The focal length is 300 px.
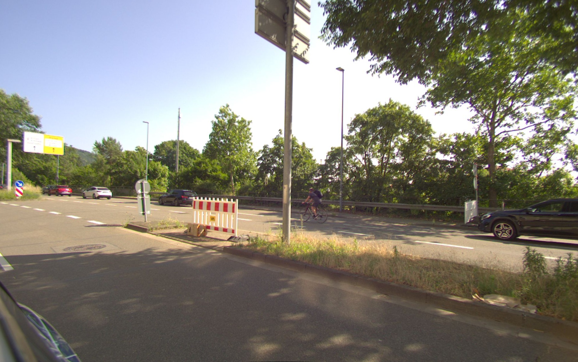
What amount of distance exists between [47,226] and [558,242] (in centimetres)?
1680

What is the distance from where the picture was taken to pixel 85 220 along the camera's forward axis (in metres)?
12.1

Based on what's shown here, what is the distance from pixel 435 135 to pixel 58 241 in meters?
22.5

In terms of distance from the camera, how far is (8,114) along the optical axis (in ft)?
110

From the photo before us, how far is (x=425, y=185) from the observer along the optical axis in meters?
17.7

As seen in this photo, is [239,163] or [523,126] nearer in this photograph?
[523,126]

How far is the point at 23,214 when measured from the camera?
570 inches

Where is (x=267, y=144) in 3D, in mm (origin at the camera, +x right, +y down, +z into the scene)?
(-1605, -3326, 28891)

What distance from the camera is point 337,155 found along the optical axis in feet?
81.3

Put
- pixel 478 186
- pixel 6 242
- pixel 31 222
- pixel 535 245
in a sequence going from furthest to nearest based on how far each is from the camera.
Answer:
pixel 478 186, pixel 31 222, pixel 535 245, pixel 6 242

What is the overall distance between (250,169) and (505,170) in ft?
81.9

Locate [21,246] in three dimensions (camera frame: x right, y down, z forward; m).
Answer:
(-6.21, 1.52, 7.09)

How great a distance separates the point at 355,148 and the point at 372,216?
23.2 feet

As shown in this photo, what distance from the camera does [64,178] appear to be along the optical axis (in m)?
68.0

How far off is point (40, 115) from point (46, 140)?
3069mm

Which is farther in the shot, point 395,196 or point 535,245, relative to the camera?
point 395,196

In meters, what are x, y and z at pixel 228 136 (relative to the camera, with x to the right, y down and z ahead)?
(-5.73, -4.28, 30.73)

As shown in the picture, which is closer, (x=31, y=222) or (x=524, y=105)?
(x=31, y=222)

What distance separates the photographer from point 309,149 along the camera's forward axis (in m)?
28.7

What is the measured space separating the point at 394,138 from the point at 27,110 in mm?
43030

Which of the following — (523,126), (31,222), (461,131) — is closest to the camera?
(31,222)

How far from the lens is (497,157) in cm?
1721

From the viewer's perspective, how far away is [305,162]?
2716 centimetres
